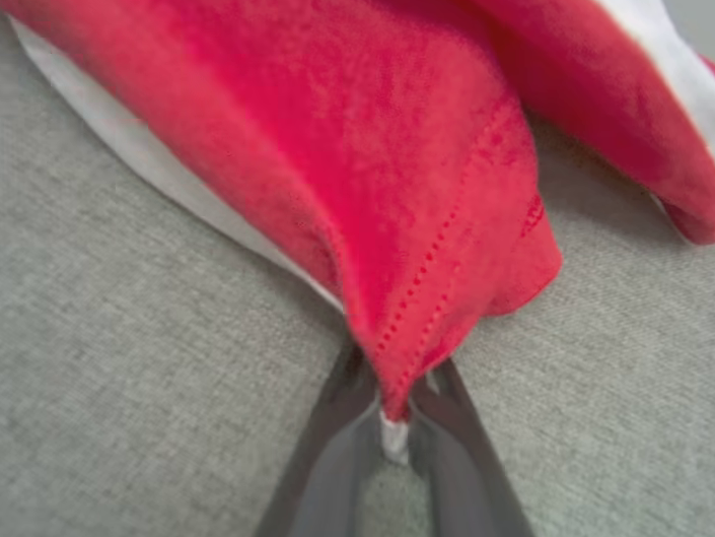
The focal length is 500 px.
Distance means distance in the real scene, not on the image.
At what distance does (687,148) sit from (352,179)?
0.221ft

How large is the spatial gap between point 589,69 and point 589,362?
0.192 feet

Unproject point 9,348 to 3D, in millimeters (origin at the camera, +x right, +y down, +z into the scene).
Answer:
(-58, 13, 85)

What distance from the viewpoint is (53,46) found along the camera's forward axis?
0.11 m

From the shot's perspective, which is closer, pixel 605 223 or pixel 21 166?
pixel 21 166

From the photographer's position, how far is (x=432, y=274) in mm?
87

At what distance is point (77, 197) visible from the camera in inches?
3.97

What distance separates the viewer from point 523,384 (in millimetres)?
100

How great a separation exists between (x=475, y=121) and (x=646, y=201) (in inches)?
2.88

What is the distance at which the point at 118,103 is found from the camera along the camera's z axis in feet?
0.34

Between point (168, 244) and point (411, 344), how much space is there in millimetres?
51

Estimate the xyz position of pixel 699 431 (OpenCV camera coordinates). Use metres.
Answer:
(0.073, 0.035, 0.103)

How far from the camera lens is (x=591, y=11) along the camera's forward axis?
84 millimetres

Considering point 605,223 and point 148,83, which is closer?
point 148,83

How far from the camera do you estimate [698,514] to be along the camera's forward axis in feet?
0.30

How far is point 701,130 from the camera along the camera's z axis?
9.8 centimetres

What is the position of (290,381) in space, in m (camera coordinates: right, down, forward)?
(-0.012, 0.020, 0.090)

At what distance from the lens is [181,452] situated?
82 mm

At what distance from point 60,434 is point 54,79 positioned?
0.242 ft

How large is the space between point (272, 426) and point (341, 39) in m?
0.07

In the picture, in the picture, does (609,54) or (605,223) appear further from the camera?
(605,223)
